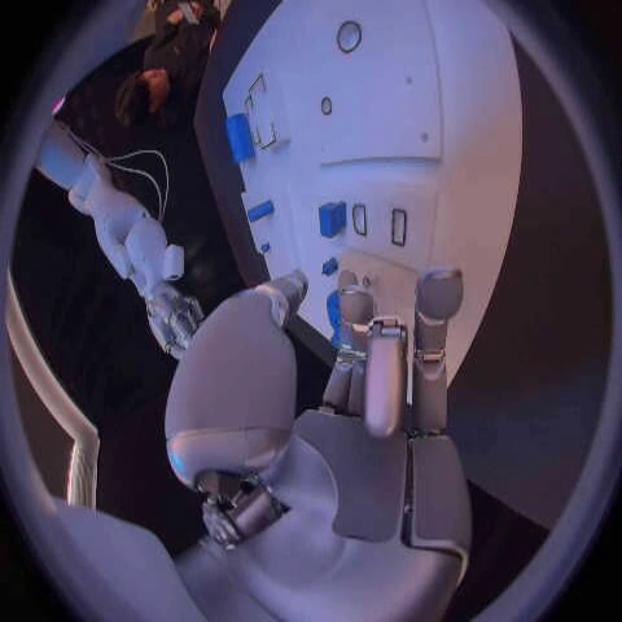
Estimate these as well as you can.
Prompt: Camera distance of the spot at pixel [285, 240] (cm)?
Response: Roughly 25.4 cm

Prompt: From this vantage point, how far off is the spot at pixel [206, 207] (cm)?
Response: Roughly 49.4 cm

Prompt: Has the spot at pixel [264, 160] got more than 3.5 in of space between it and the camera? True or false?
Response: True

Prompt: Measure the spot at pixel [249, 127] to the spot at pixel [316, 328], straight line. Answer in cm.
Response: Roughly 29.9 cm

